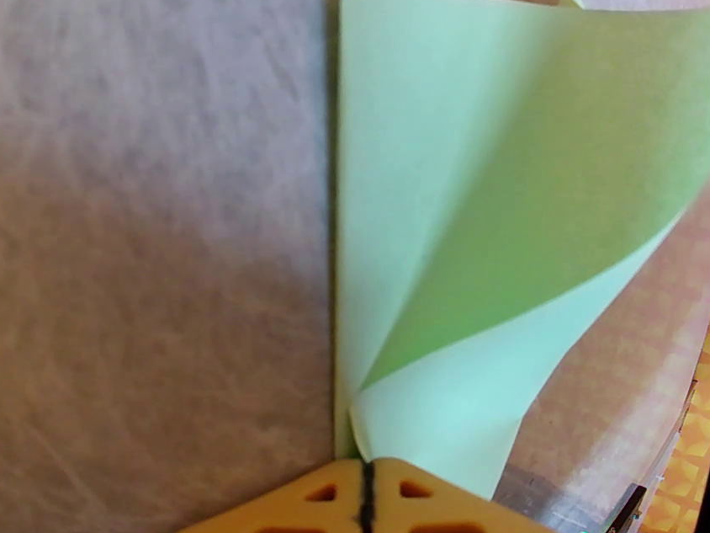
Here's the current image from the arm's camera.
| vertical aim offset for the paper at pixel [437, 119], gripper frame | 0.05 metres up. |
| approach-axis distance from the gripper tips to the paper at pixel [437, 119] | 0.02 metres. |
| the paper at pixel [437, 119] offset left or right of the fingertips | 0.02 metres to the right. |
